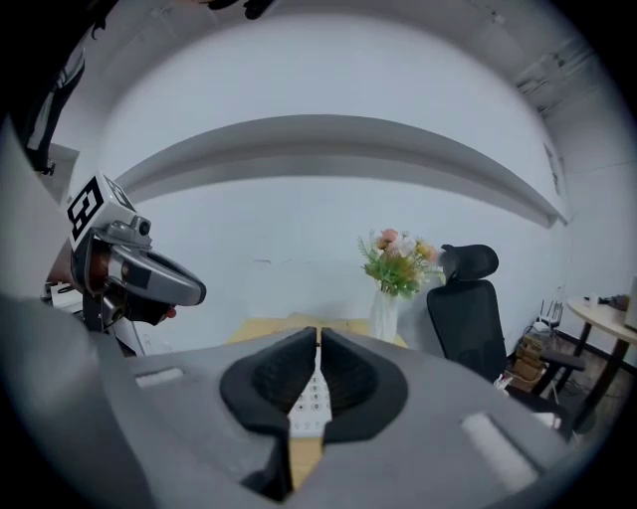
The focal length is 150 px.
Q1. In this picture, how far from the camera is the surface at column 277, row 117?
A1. 39.1 centimetres.

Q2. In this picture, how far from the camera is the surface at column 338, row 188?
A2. 57.1 centimetres.

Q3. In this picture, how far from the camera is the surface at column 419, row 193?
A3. 56.8 centimetres.

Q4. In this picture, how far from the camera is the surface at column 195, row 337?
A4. 64.4 centimetres.

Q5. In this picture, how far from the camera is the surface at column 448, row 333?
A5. 40.7 centimetres.

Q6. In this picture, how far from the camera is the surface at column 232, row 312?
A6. 62.5 centimetres.

